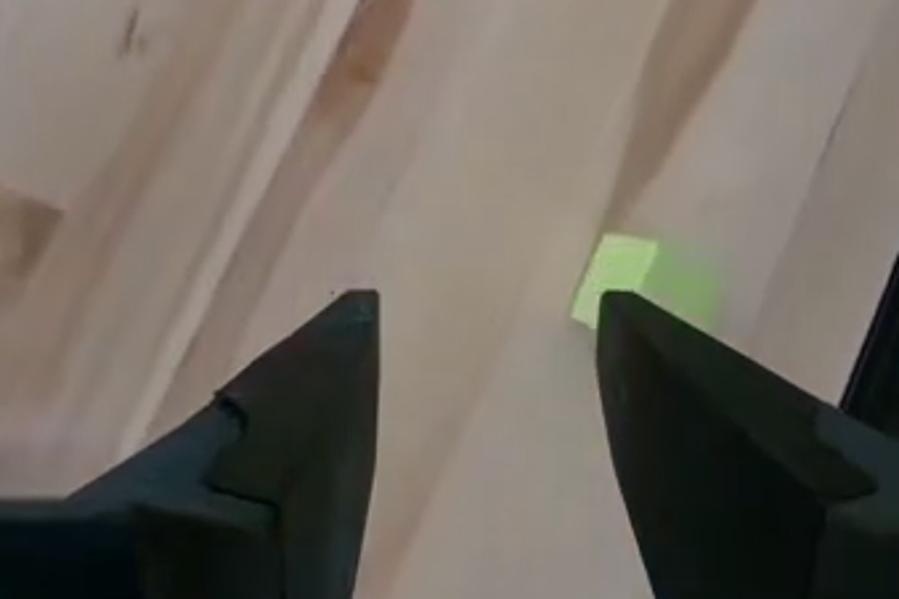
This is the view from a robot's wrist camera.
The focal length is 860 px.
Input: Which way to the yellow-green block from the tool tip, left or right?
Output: Right
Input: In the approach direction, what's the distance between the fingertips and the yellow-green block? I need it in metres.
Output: Around 0.143 meters
